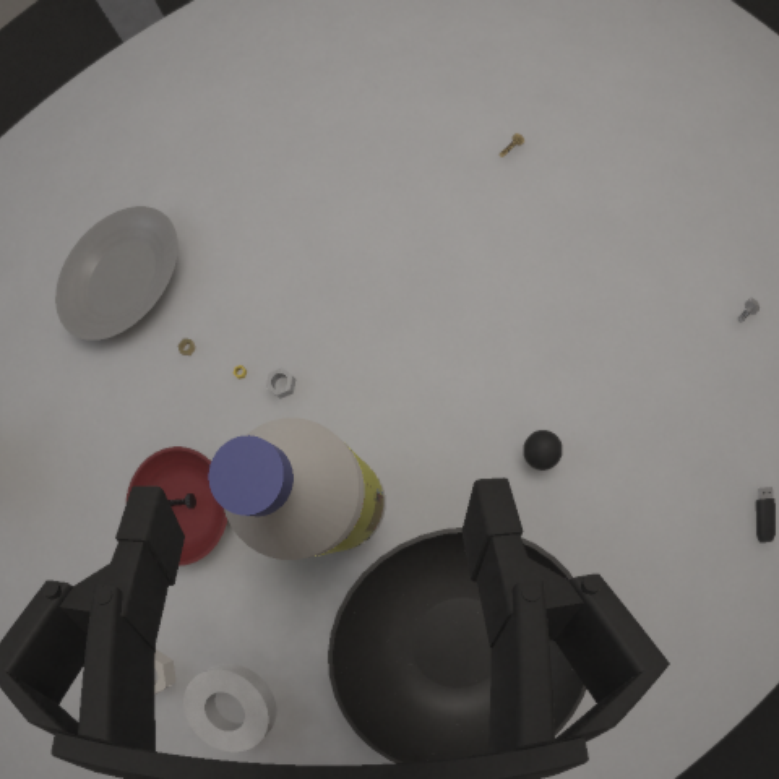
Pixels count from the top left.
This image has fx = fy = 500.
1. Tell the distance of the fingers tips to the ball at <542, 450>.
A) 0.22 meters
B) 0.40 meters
A) 0.22 meters
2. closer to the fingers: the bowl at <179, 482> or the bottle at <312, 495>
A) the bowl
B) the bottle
B) the bottle
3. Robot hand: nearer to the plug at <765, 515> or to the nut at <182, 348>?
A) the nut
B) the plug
A) the nut
